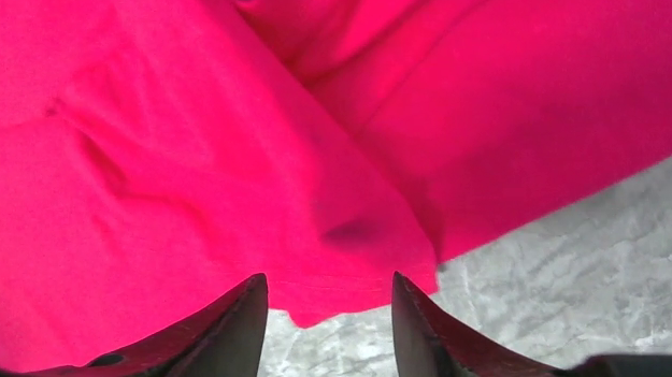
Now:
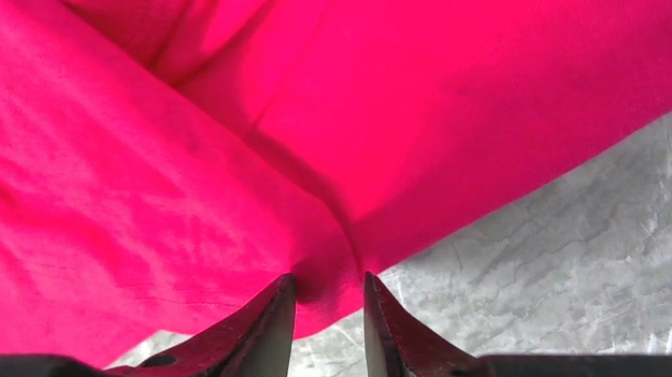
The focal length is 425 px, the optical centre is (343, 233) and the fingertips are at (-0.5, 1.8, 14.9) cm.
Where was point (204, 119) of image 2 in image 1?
[327, 118]
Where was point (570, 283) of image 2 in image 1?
[618, 275]
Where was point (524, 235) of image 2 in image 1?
[581, 232]
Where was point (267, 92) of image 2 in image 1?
[380, 99]
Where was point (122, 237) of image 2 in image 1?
[219, 217]
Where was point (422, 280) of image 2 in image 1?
[486, 268]
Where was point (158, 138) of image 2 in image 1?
[282, 131]
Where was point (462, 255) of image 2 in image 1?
[525, 247]
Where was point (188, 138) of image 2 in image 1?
[310, 132]
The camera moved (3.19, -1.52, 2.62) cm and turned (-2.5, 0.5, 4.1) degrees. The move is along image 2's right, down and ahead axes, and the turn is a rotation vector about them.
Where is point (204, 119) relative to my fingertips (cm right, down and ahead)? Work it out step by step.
Match in image 1: (327, 118)
Lens distortion: small
Without the rotation = (327, 118) rotated by (2.5, -0.5, -4.1) degrees = (314, 99)
Shift in x = 314 − 204 = 110 px
Pixels from centre = 314 − 343 = -29 px
Depth = (focal length × move right − pixels from centre × move ahead) ÷ shift = (425 × 3.19 − (-29) × 2.62) ÷ 110 = (1355.75 − (-75.98)) ÷ 110 = 1431.73 ÷ 110 = 13.0 cm
Right of the camera = (x − centre x) × depth ÷ focal length = (204 − 343) × 13.0 ÷ 425 = -4.3 cm
Down from the camera = (y − centre y) × depth ÷ focal length = (119 − 233) × 13.0 ÷ 425 = -3.5 cm
Offset = (right, down, depth) − fingertips = (-4.3, -3.5, 13.0) − (-0.5, 1.8, 14.9) = (-3.8, -5.3, -1.9) cm
If I closed now, would that point be between the fingertips? no
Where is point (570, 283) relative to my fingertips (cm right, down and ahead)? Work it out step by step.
Match in image 1: (618, 275)
Lens distortion: small
Without the rotation = (618, 275) rotated by (2.5, -0.5, -4.1) degrees = (614, 237)
Shift in y = 237 − 283 = -46 px
Pixels from centre = 237 − 233 = 4 px
Depth = (focal length × move down − pixels from centre × move ahead) ÷ shift = (425 × (-1.52) − 4 × 2.62) ÷ (-46) = (-646 − 10.48) ÷ (-46) = -656.48 ÷ (-46) = 14.3 cm
Right of the camera = (x − centre x) × depth ÷ focal length = (570 − 343) × 14.3 ÷ 425 = 7.6 cm
Down from the camera = (y − centre y) × depth ÷ focal length = (283 − 233) × 14.3 ÷ 425 = 1.7 cm
Offset = (right, down, depth) − fingertips = (7.6, 1.7, 14.3) − (-0.5, 1.8, 14.9) = (8.1, -0.1, -0.6) cm
If I closed now, would that point be between the fingertips? no
